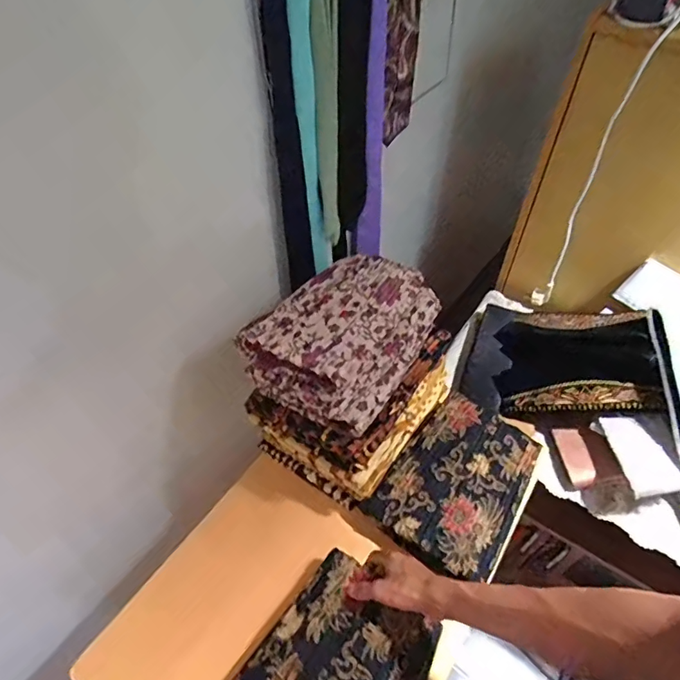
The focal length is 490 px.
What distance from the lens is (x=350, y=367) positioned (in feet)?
1.922

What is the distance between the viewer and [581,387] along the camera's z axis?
33.36 inches

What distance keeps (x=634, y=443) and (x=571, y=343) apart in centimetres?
19.5

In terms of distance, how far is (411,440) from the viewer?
2.521 feet

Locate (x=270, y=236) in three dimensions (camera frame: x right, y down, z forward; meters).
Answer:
(-0.106, -0.160, 0.750)

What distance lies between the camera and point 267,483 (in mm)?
786

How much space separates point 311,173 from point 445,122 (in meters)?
0.495

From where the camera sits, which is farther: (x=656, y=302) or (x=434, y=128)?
(x=434, y=128)

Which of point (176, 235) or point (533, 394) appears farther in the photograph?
point (533, 394)

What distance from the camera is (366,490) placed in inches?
26.89

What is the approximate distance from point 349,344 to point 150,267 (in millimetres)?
358

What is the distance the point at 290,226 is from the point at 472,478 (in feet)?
1.538

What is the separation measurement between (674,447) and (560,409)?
17.6cm

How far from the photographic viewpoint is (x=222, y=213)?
72.0 centimetres

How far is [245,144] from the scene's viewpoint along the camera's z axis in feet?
2.162

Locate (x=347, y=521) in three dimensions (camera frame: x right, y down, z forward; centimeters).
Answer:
(1.1, 27.3, 73.1)

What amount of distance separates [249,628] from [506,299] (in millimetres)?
829

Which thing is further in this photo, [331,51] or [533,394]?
[533,394]

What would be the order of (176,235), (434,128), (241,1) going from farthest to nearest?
1. (434,128)
2. (176,235)
3. (241,1)

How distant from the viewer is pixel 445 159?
3.806 ft

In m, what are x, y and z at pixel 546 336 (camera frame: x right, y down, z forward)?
(0.392, -0.007, 0.922)

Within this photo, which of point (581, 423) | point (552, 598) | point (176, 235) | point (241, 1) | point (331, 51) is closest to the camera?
point (552, 598)

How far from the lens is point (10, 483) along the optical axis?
79.7 cm
